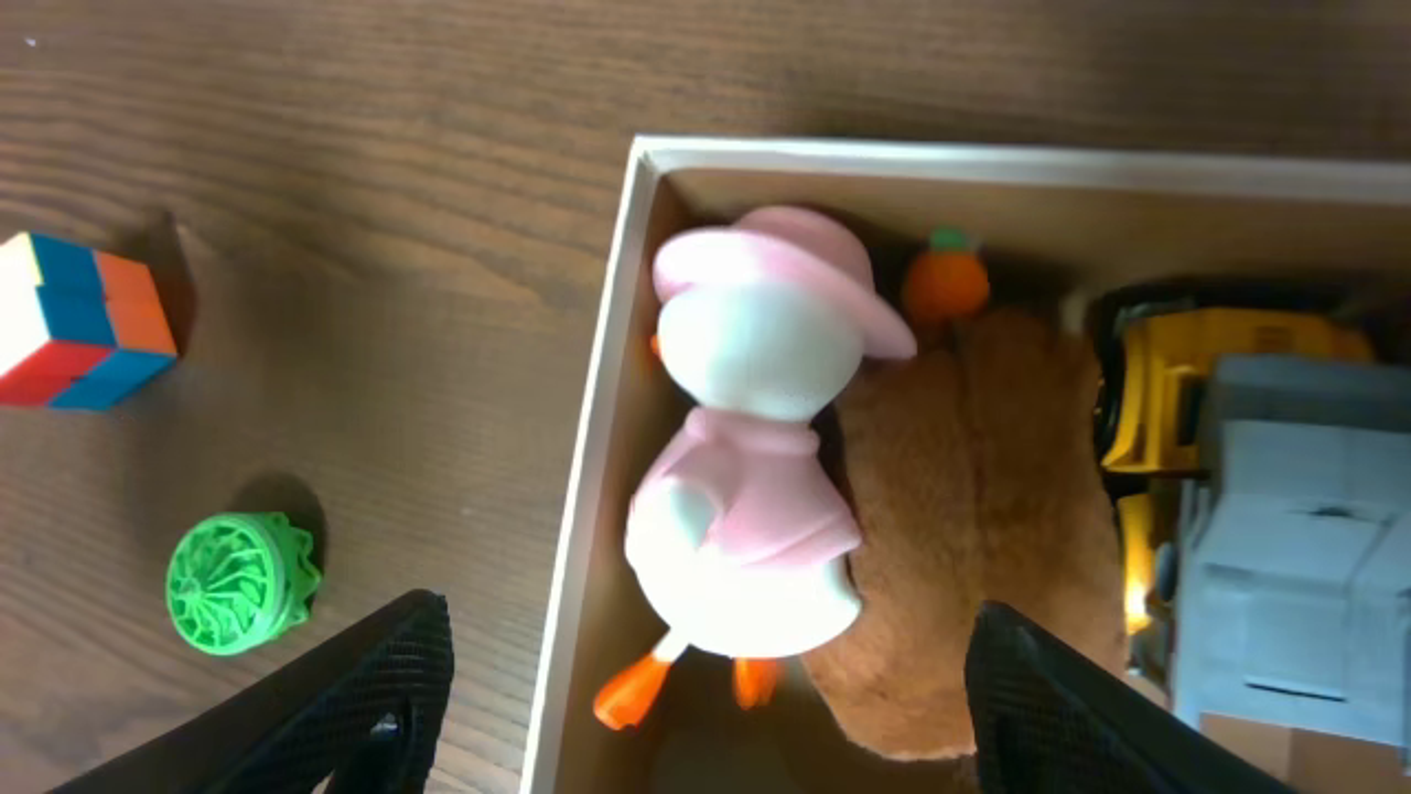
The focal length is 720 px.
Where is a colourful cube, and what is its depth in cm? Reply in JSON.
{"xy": [84, 334], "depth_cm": 27.1}
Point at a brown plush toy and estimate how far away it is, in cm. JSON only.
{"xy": [982, 506], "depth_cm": 14.9}
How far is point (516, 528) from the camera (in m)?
0.263
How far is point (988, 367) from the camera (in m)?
0.163
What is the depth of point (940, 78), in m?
0.242
